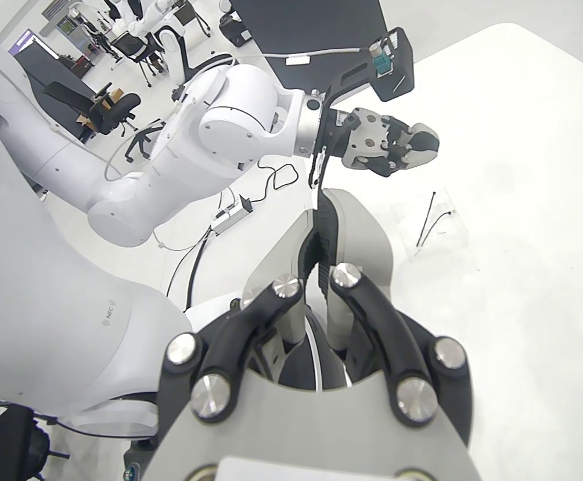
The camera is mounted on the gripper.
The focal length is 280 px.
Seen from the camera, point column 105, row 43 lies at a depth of 14 feet.
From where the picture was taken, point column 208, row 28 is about 13 feet away.
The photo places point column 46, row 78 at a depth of 10 feet.
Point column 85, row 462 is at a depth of 5 feet.
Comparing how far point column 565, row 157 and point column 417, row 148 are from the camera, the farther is point column 565, row 157.
